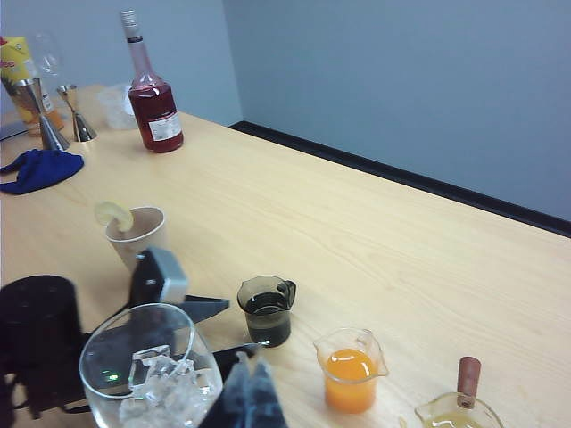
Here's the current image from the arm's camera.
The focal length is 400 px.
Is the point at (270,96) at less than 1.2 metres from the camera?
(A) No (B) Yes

A

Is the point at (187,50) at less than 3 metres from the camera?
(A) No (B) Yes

B

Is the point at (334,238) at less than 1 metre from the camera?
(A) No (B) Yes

B

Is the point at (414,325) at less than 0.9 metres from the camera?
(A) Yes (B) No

A

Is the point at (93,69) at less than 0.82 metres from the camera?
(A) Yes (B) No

B

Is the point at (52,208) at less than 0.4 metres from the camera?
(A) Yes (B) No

B

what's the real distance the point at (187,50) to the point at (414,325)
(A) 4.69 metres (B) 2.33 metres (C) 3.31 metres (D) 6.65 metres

B

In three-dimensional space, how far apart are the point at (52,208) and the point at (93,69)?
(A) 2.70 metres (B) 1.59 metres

B

